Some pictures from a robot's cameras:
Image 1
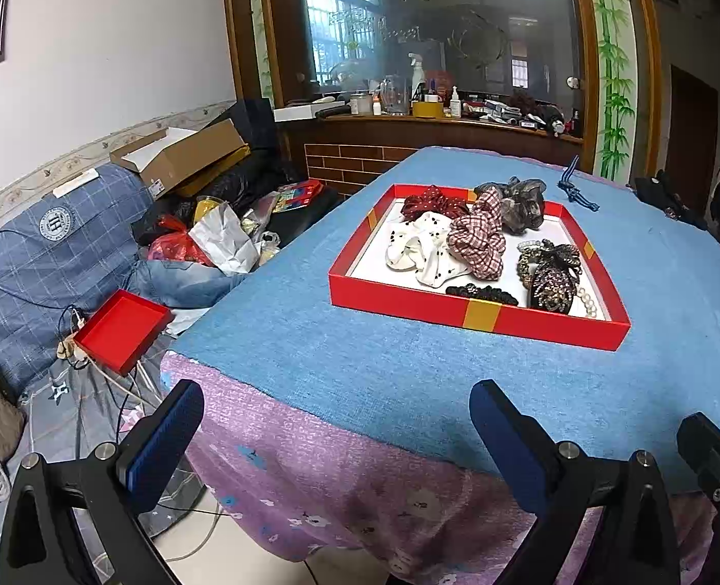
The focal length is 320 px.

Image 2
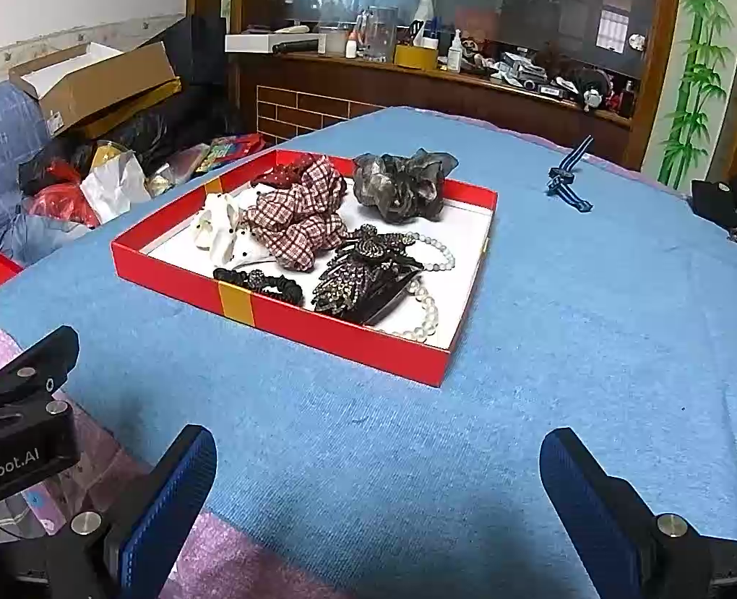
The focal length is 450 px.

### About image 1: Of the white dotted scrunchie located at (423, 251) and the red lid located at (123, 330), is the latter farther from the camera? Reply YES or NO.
YES.

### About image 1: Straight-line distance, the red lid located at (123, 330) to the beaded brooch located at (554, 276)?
Roughly 959 millimeters.

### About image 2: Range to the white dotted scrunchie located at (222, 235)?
Roughly 320 millimeters.

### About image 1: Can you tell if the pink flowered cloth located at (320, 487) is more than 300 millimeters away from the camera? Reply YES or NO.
NO.

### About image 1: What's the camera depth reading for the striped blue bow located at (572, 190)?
Roughly 486 millimeters.

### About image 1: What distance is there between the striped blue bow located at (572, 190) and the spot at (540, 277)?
Roughly 409 millimeters.

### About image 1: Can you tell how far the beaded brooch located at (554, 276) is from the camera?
Roughly 226 millimeters.

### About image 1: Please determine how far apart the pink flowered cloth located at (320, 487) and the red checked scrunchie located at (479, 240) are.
Roughly 225 millimeters.

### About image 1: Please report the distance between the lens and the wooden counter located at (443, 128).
Roughly 914 millimeters.

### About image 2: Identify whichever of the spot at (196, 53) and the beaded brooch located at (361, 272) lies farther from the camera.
The spot at (196, 53).

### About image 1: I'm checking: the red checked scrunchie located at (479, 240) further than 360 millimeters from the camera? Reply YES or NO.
NO.

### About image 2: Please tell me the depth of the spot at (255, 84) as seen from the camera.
Roughly 1287 millimeters.

